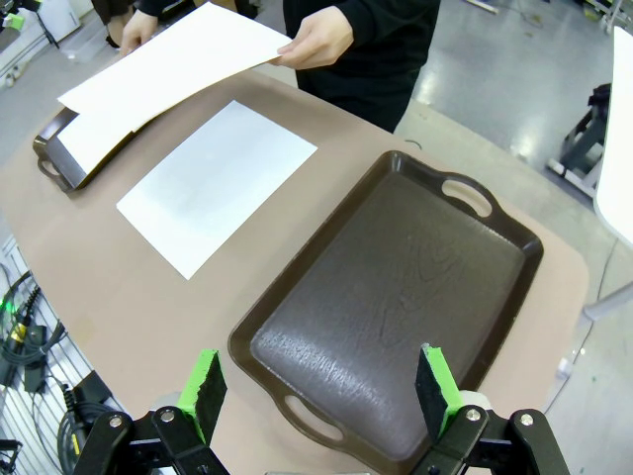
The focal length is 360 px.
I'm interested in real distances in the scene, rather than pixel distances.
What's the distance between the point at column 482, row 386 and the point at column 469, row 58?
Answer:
201.0 cm
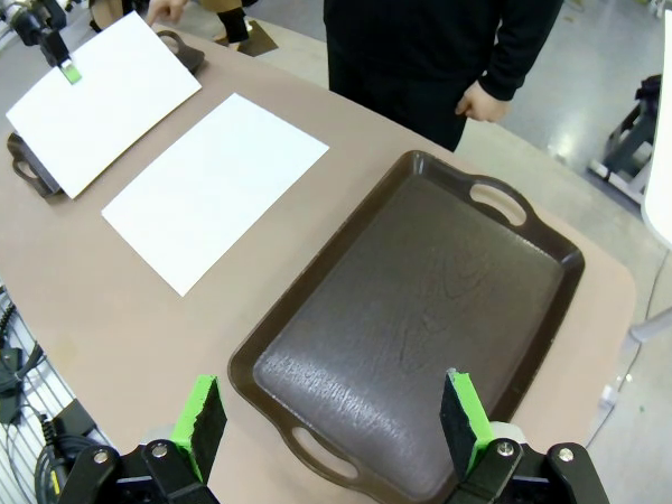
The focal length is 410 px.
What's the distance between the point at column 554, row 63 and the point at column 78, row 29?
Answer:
293.8 cm
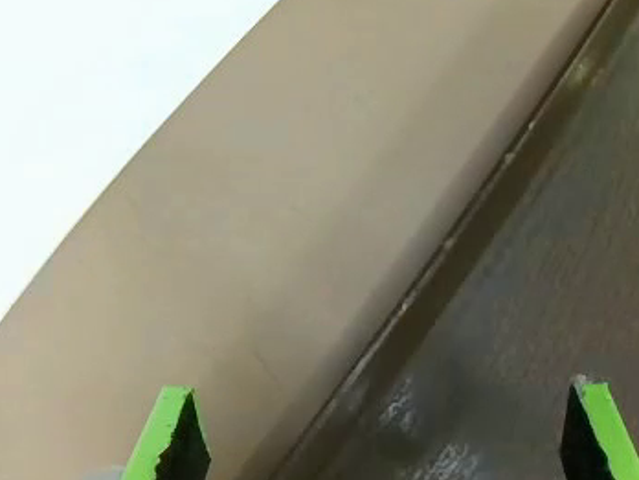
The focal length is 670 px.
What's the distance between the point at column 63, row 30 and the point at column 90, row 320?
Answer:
9.5 cm
